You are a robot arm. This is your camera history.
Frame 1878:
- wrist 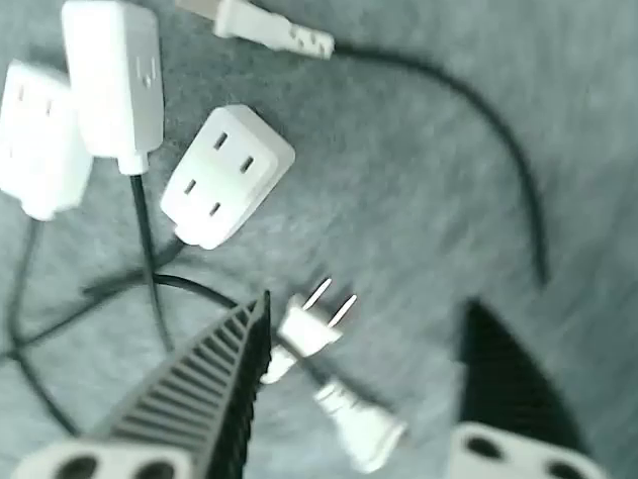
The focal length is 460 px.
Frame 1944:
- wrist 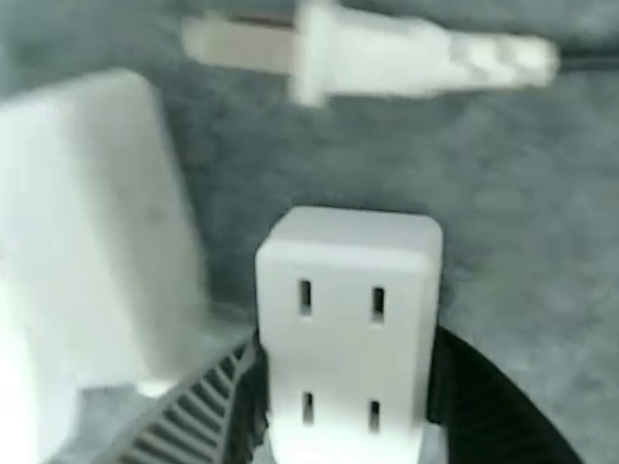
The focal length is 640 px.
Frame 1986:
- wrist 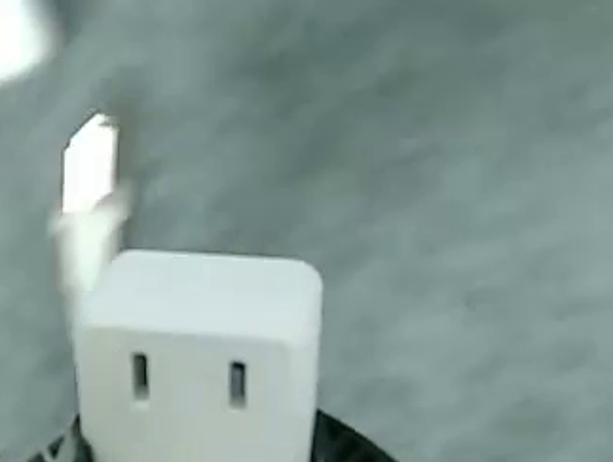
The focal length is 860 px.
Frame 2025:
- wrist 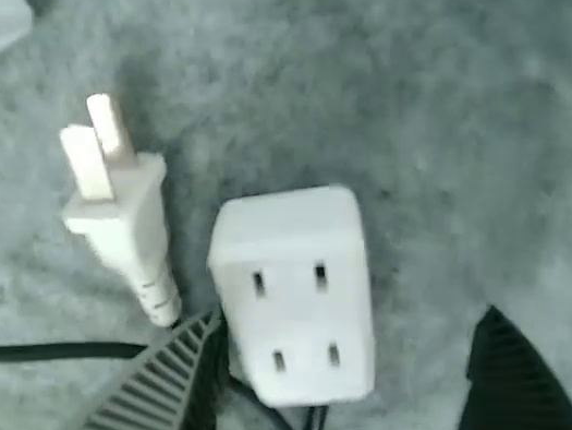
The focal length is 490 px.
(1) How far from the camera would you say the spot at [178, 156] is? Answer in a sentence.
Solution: The distance between the lens and the spot at [178, 156] is 98 millimetres.
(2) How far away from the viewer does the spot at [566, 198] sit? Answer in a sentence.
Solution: The depth of the spot at [566, 198] is 88 millimetres.
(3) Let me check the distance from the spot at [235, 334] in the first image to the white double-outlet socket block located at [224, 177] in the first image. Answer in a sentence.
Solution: The straight-line distance between the spot at [235, 334] in the first image and the white double-outlet socket block located at [224, 177] in the first image is 61 millimetres.
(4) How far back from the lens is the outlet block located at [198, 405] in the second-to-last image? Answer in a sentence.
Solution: Seen from the camera, the outlet block located at [198, 405] in the second-to-last image lies at a depth of 109 millimetres.
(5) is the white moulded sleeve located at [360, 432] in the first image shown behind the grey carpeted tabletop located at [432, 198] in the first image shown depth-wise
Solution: Yes
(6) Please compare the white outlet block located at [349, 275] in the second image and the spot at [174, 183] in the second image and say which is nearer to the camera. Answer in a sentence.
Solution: Of the white outlet block located at [349, 275] in the second image and the spot at [174, 183] in the second image, the one in front from the camera's view is the white outlet block located at [349, 275] in the second image.
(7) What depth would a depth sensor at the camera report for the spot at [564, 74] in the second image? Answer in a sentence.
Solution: The scene depth at the spot at [564, 74] in the second image is 111 millimetres.
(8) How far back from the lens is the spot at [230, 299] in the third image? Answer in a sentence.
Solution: The distance from the camera to the spot at [230, 299] in the third image is 110 millimetres.
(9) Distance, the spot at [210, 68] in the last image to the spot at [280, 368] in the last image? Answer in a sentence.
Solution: In the real scene, the spot at [210, 68] in the last image and the spot at [280, 368] in the last image are separated by 63 millimetres, point to point.
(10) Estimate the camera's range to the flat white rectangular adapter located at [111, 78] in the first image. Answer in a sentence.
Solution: Relative to the camera, the flat white rectangular adapter located at [111, 78] in the first image sits at a depth of 146 millimetres.
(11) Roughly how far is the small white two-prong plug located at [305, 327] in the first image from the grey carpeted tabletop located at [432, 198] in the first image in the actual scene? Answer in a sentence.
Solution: The actual distance between the small white two-prong plug located at [305, 327] in the first image and the grey carpeted tabletop located at [432, 198] in the first image is close to 68 millimetres.
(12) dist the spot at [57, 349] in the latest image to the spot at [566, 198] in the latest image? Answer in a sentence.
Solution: The distance separating the spot at [57, 349] in the latest image and the spot at [566, 198] in the latest image is roughly 113 millimetres.
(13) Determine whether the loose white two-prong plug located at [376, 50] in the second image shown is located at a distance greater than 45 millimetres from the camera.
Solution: Yes
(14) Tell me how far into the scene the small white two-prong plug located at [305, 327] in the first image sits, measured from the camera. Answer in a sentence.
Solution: From where the picture was taken, the small white two-prong plug located at [305, 327] in the first image is about 177 millimetres away.
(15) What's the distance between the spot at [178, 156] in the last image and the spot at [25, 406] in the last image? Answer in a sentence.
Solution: The estimated distance from the spot at [25, 406] in the last image to the spot at [178, 156] in the last image is 95 millimetres.
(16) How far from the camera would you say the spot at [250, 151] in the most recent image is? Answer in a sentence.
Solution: Measured from the camera, the spot at [250, 151] in the most recent image is 95 millimetres away.
